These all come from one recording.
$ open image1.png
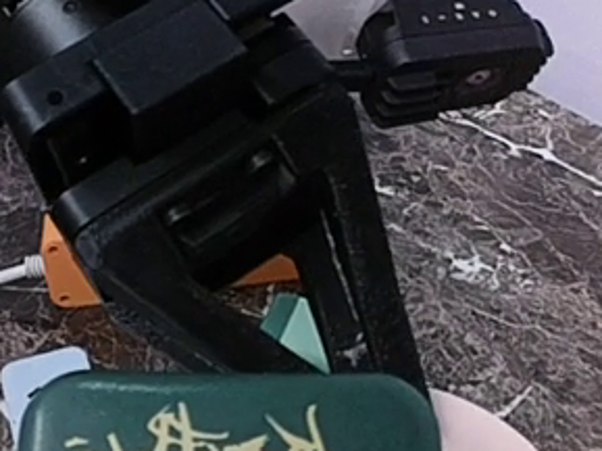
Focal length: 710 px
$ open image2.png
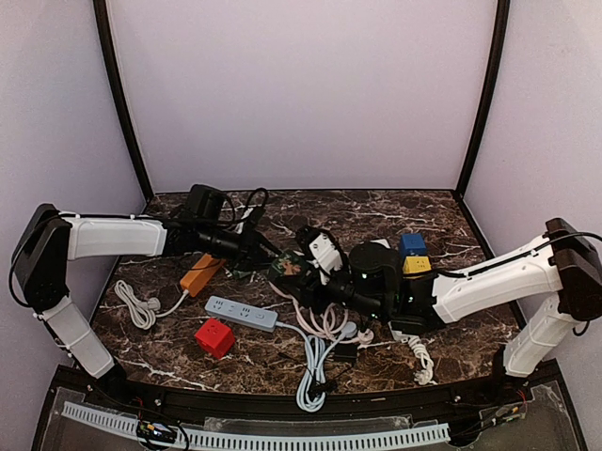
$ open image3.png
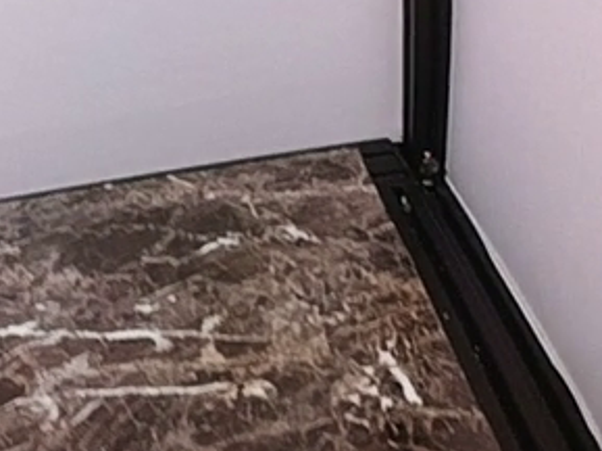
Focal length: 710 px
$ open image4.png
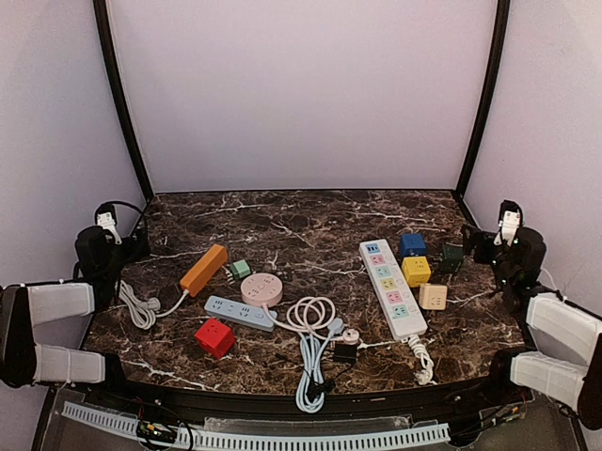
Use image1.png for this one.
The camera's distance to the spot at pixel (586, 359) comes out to 37.9 centimetres.
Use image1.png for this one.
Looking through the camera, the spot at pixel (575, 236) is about 46.5 centimetres away.
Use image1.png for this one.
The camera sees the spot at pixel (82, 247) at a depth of 13.4 centimetres.
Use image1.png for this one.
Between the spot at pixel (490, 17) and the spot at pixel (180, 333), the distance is 12.0 centimetres.
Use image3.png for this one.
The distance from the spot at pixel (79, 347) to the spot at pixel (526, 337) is 25.1 centimetres.
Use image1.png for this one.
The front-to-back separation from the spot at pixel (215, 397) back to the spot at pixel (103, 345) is 29.0 centimetres.
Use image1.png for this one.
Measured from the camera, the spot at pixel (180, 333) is 13.9 centimetres away.
